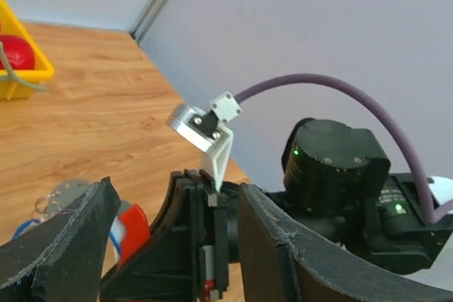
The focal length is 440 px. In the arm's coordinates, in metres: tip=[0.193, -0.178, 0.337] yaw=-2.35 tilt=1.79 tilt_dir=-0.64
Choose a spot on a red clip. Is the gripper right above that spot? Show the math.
Red clip: at (134, 218)
Spot straight below the gripper: below the picture
Offset right in the picture ≈ 0.057 m
Offset up in the picture ≈ 0.136 m
Picture right, in the arm's axes = (cos(yaw), sin(yaw)) = (cos(-2.35), sin(-2.35)) = (-0.703, -0.711)
Picture up, in the arm's axes = (-sin(yaw), cos(yaw)) = (0.711, -0.703)
Move = offset right × picture right + offset up × picture up = 0.057 × (-0.703, -0.711) + 0.136 × (0.711, -0.703) = (0.057, -0.136) m
New position = tip + move = (0.193, -0.178) + (0.057, -0.136) = (0.250, -0.314) m
Distance to move = √(0.057² + (-0.136)²) = 0.147 m
Lined up (within 0.02 m)? 0.147 ≥ 0.02, so no
